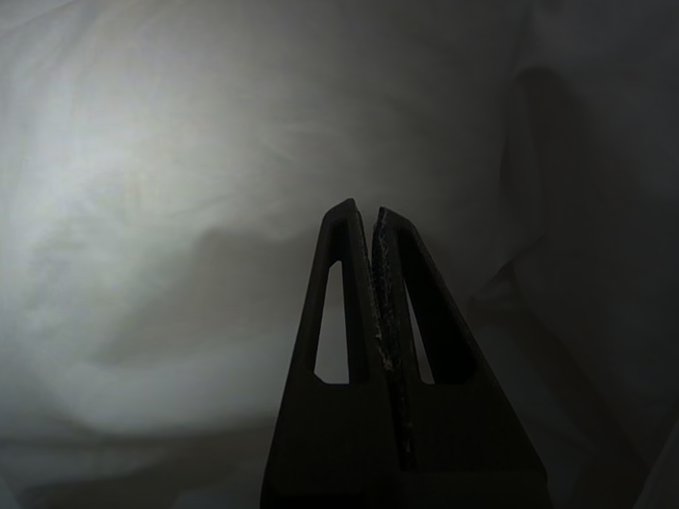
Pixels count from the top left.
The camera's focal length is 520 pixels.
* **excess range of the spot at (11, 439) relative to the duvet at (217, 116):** 4 centimetres
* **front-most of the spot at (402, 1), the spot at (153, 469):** the spot at (402, 1)
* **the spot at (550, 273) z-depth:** 19 centimetres
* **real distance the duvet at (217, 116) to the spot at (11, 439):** 16 centimetres
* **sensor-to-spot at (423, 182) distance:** 16 centimetres
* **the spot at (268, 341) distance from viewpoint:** 19 centimetres
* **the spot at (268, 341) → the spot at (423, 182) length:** 8 centimetres
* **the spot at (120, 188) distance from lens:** 17 centimetres
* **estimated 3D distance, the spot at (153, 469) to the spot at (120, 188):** 14 centimetres
